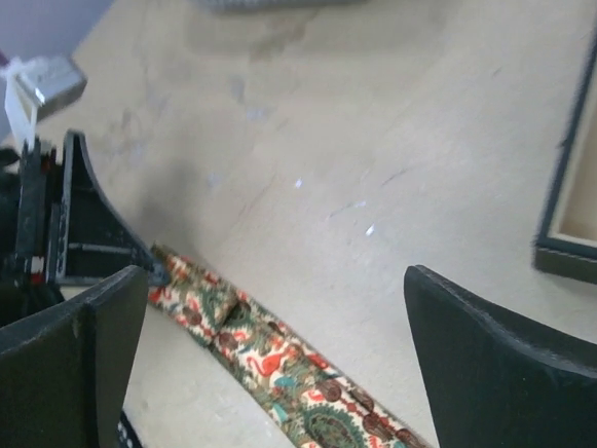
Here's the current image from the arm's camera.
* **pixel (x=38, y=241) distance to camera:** 26.7 cm.
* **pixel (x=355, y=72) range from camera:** 35.5 cm.
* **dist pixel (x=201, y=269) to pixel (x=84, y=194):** 10.6 cm.
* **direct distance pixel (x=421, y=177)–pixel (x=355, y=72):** 11.0 cm.
